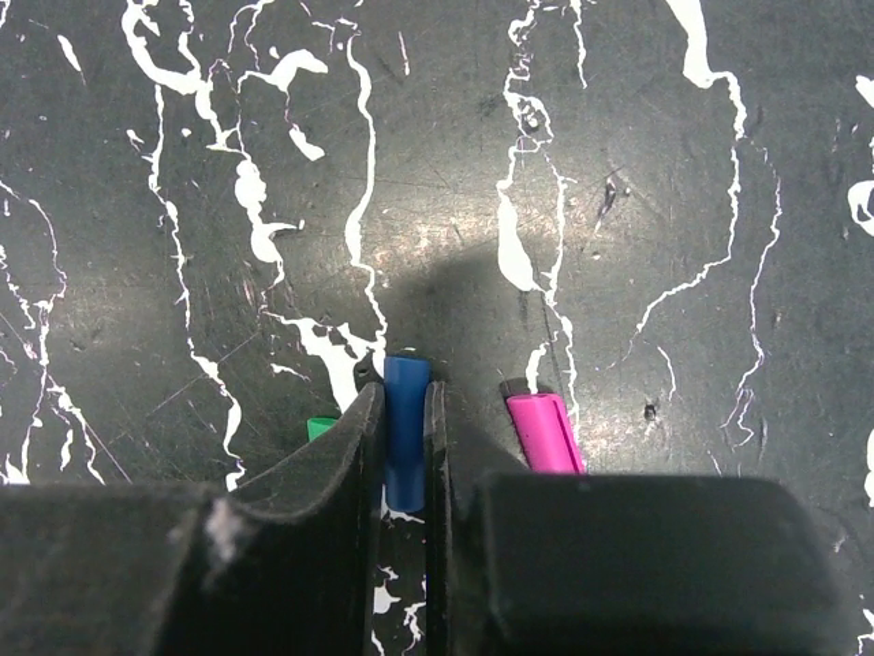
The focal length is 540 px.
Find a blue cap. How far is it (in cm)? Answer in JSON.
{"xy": [407, 375], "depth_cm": 14.4}
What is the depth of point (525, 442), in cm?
14.7
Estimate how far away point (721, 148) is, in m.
0.146
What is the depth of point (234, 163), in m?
0.148
